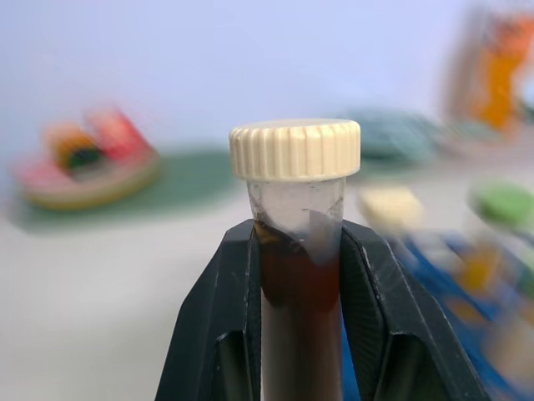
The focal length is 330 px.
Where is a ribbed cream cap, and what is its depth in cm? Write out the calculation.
Position in the image: (294, 150)
Endpoints: (231, 152), (360, 148)
Size in pixels = sqrt((360 - 231)**2 + (152 - 148)**2) = 129 px
Actual size ~ 3.0 cm
Distance from the camera = focal length * actual size / size in pixels = 330 * 3.0 / 129 = 7.7 cm
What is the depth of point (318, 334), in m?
0.087
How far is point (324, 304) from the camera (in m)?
0.085
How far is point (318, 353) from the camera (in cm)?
8.8
